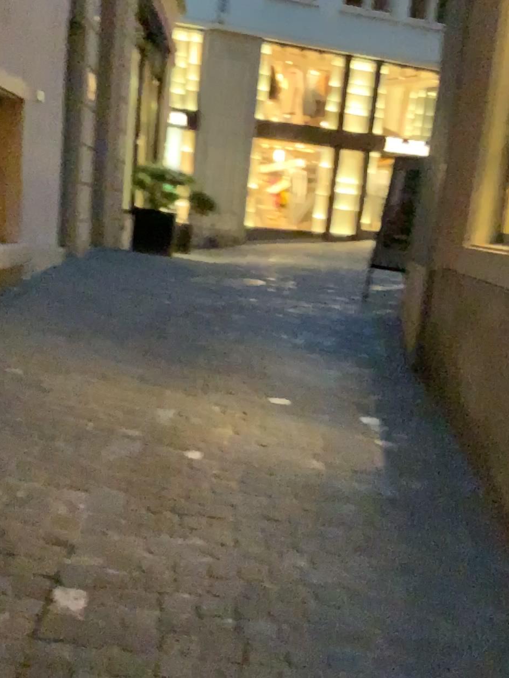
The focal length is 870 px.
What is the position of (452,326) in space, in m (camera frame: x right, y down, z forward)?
(0.94, -0.06, 4.20)

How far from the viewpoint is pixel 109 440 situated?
361 cm

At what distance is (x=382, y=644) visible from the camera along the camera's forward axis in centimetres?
229

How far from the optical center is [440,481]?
3.45 meters

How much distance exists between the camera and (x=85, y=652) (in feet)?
7.04

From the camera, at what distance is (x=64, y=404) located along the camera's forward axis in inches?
156

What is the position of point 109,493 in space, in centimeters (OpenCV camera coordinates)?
(-52, 56, 310)

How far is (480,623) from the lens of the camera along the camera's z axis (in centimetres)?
243

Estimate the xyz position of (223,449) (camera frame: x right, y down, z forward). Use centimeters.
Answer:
(-13, 46, 364)

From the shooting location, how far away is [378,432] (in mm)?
3983

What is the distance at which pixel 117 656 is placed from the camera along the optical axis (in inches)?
84.5

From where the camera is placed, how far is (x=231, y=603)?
8.01 feet
